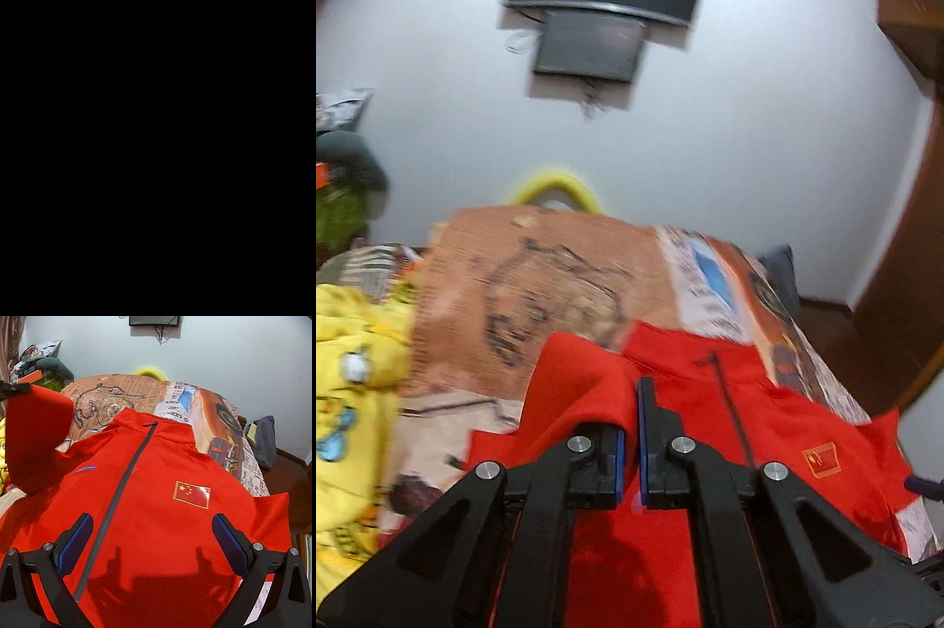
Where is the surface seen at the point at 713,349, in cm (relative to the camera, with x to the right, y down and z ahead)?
(11.4, 4.9, 39.3)

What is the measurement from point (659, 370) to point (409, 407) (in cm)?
33.3

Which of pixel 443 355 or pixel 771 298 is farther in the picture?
pixel 771 298

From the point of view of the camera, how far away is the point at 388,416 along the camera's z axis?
9.95 inches

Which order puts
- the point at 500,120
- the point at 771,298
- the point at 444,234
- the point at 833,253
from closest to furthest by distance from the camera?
the point at 444,234 → the point at 771,298 → the point at 500,120 → the point at 833,253

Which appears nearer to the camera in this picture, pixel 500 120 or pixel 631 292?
pixel 631 292

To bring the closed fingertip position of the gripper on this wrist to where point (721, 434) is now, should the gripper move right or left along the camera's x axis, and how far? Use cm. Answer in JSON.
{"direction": "right", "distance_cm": 9.9}

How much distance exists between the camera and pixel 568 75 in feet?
2.784

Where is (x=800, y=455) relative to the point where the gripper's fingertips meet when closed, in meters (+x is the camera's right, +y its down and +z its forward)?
(0.199, 0.134, 0.148)

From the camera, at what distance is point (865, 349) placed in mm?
1574

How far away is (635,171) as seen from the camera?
3.778 feet

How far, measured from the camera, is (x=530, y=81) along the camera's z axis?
2.754 feet

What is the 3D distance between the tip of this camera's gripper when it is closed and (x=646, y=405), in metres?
0.033

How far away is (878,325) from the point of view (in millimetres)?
1528

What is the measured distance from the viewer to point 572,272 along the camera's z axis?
1.530ft

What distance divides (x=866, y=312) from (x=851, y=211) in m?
0.773

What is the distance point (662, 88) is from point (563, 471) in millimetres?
1278

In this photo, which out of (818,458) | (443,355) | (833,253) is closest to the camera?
(818,458)

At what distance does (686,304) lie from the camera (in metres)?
0.468

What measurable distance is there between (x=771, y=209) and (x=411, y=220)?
1.794 meters

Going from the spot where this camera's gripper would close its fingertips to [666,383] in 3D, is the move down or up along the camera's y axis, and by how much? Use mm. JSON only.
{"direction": "down", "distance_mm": 50}

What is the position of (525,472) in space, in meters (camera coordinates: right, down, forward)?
(-0.029, 0.044, 0.070)

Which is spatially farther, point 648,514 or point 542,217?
point 542,217

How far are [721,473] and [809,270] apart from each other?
192.2 centimetres

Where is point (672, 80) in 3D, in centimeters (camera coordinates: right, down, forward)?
(16.8, -92.8, 90.5)

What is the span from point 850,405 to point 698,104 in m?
1.184

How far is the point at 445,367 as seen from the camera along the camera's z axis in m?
0.338
